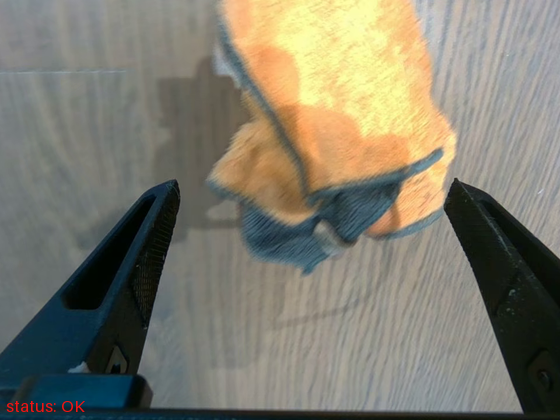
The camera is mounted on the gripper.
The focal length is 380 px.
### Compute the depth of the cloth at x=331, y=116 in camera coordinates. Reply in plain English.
About 169 mm.

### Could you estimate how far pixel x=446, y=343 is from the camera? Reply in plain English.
321 mm.

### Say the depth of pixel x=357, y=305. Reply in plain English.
About 286 mm.

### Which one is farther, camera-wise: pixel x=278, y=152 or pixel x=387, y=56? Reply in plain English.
I think pixel x=278, y=152.

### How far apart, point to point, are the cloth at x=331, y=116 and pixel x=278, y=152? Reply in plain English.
Roughly 35 mm in a straight line.

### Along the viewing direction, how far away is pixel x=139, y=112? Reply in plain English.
202 mm from the camera.

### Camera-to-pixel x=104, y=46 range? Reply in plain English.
Close to 185 mm.

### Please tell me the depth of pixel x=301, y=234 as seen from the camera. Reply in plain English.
202 mm or so.

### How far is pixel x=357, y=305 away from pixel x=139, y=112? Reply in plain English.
Around 203 mm.

